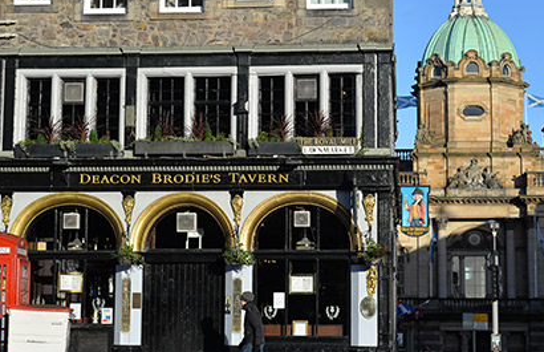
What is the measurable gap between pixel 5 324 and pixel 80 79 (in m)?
7.55

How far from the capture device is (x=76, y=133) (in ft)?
80.2

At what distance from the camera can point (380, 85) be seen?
937 inches

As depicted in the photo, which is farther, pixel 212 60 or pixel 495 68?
pixel 495 68

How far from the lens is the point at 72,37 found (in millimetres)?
24784

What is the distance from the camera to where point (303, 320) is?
2349 centimetres

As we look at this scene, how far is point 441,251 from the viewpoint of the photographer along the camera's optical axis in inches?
2412

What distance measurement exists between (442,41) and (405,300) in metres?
20.3

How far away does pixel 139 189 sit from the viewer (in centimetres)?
2388

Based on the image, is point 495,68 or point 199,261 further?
point 495,68

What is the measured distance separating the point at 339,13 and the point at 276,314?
7236mm

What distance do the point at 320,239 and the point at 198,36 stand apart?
5.71 metres

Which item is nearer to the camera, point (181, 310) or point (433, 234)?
point (181, 310)

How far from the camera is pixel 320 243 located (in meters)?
23.6

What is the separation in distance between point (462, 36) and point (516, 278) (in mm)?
17806

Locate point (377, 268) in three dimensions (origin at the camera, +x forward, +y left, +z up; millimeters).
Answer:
(23132, -2395, -2107)

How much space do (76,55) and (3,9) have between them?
223 cm

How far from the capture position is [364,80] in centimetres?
2389

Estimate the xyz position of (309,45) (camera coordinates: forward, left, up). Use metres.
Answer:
(24.03, -0.90, 3.08)

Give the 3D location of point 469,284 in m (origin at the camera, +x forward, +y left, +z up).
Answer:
(61.47, -11.89, -6.56)

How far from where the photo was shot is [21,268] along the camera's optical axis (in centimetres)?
2042
